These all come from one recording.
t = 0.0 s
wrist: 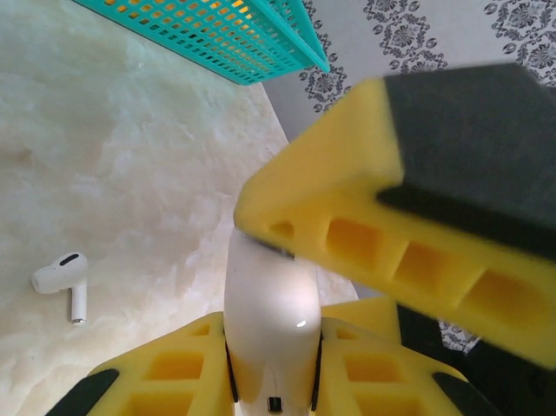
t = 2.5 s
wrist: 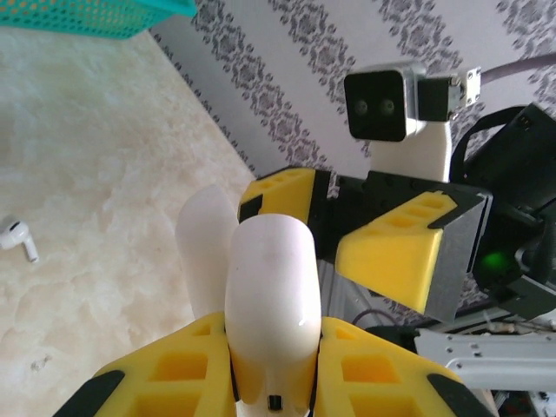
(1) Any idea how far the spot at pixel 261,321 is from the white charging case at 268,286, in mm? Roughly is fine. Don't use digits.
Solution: Seven millimetres
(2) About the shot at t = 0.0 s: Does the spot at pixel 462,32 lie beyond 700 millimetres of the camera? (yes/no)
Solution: No
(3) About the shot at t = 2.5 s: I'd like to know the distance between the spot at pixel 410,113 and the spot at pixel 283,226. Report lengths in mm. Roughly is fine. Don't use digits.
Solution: One hundred forty-four millimetres
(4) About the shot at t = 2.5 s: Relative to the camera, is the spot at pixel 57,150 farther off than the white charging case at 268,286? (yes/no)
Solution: Yes
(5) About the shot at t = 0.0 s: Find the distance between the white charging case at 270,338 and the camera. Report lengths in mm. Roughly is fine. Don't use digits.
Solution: Sixty-six millimetres
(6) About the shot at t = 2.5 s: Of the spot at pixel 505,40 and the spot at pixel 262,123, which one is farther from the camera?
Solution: The spot at pixel 262,123
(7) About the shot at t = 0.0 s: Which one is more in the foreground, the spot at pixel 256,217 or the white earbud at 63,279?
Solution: The spot at pixel 256,217
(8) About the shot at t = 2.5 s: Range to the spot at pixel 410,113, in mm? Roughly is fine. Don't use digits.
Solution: One hundred eighty-eight millimetres
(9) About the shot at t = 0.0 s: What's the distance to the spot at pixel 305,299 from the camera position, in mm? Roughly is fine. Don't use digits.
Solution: Sixty-eight millimetres
